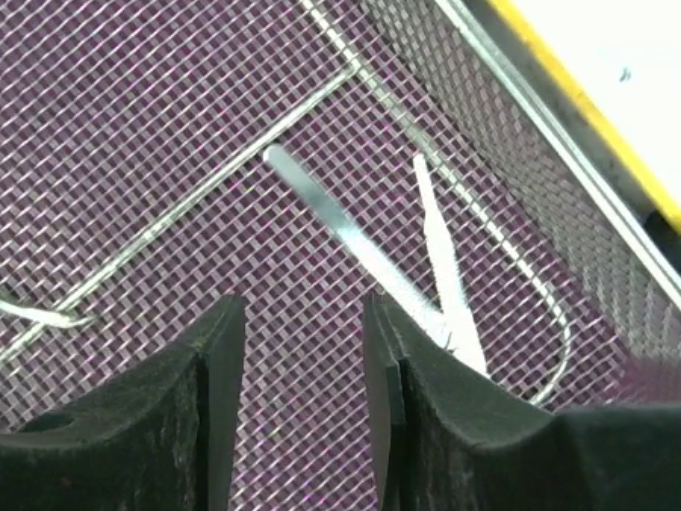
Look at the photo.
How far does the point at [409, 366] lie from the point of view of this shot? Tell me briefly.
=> I'd say 3.8 inches.
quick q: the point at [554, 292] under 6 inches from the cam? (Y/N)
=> N
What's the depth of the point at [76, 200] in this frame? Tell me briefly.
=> 9.2 inches.
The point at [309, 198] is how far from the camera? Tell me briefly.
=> Estimated at 9.3 inches.
